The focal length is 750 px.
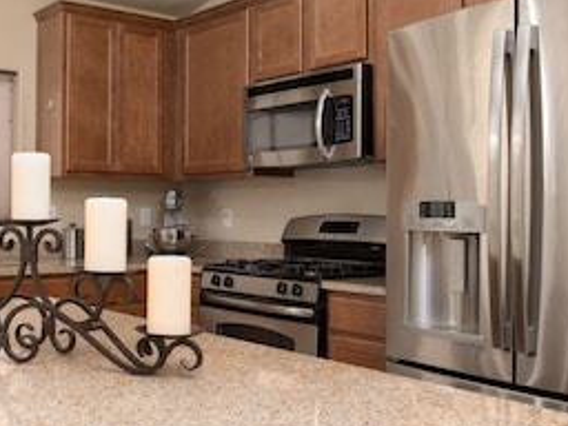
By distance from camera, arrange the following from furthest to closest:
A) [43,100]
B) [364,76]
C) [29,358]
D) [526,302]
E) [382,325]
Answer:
[43,100]
[364,76]
[382,325]
[526,302]
[29,358]

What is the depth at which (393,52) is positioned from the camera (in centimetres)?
257

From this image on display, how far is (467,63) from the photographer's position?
2333 mm

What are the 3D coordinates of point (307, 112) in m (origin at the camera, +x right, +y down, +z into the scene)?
(0.09, -0.45, 3.46)

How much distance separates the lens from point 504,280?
2.23m

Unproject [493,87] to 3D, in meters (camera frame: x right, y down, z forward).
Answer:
(0.57, -0.35, 2.25)

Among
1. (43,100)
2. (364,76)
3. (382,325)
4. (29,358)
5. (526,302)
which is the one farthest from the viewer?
(43,100)

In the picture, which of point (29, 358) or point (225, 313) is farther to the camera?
point (225, 313)

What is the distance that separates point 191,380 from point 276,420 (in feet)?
0.80

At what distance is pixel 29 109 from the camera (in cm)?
395

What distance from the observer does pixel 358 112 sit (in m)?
3.25

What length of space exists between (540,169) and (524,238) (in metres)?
0.19

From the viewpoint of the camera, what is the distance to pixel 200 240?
454 centimetres

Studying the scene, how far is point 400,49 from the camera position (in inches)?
100

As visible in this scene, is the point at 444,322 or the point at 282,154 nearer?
the point at 444,322

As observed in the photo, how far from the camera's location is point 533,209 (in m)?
2.18

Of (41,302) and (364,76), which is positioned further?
(364,76)

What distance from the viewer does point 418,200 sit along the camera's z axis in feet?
8.03

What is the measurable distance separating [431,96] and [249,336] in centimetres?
133

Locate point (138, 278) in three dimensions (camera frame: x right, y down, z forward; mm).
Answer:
(-725, 325, 3679)

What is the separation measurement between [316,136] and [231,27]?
0.92m

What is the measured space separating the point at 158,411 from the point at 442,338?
4.98ft

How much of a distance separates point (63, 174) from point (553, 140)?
2480 mm
